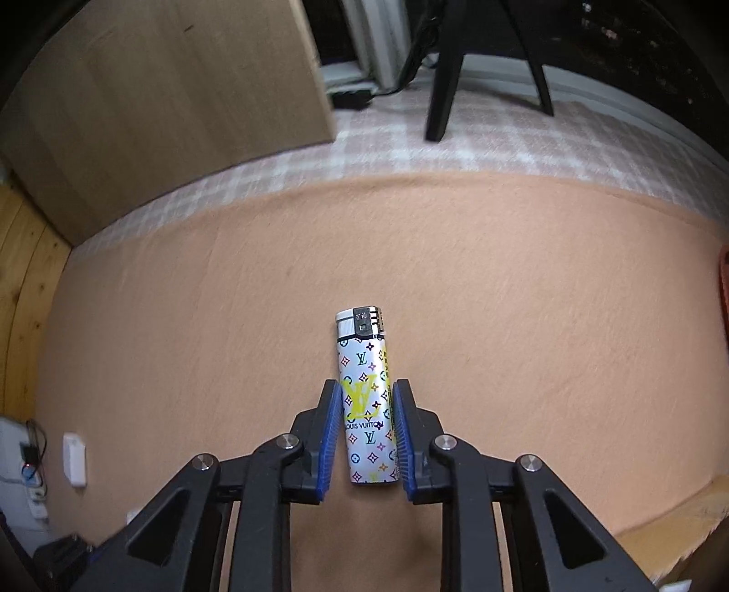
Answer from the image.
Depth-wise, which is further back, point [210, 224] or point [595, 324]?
Point [210, 224]

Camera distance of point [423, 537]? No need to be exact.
4 in

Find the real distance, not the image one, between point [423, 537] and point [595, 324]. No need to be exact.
5 in

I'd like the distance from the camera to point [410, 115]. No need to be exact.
8 in

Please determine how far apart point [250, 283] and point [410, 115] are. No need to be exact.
7 in

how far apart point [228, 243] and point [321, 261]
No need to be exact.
3 in

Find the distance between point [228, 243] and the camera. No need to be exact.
7 in

